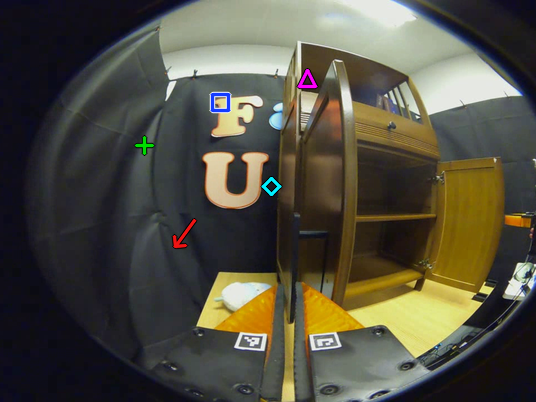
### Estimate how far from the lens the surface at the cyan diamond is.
The estimated depth of the surface at the cyan diamond from the camera is 35.7 in.

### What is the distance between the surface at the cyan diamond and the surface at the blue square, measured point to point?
Taking depth into account, the surface at the cyan diamond and the surface at the blue square are 25.9 in apart.

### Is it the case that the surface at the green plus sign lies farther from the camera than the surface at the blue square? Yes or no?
no

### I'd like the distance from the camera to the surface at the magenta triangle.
In this image, the depth of the surface at the magenta triangle is roughly 28.9 in.

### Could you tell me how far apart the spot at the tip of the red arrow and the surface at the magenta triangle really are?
The estimated distance from the surface at the magenta triangle to the spot at the tip of the red arrow is 48.9 in.

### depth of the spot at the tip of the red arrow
Along the camera's viewing axis, the spot at the tip of the red arrow is 33.5 in out.

